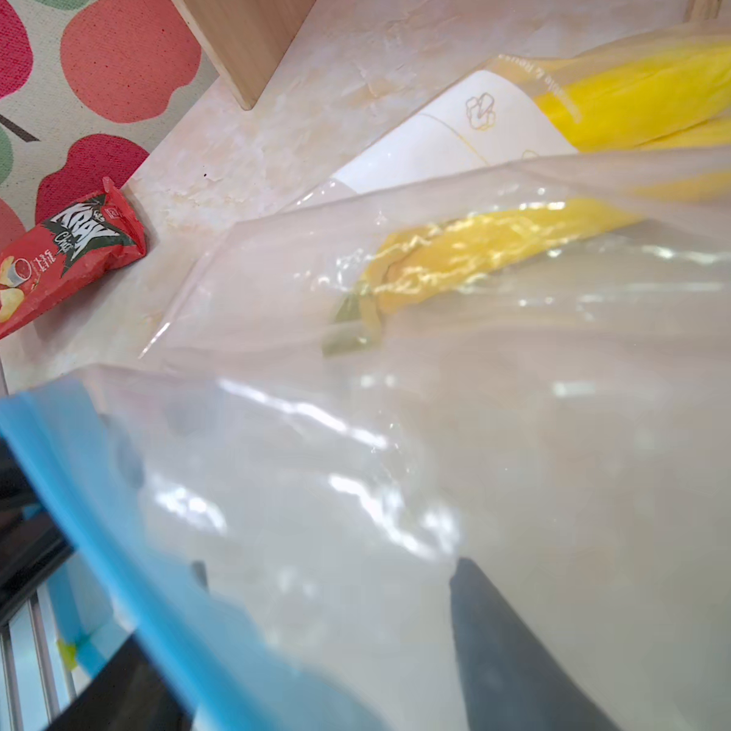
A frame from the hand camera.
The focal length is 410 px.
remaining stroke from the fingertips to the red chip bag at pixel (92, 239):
36.4 centimetres
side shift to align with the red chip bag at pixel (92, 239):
Left: 24.5 centimetres
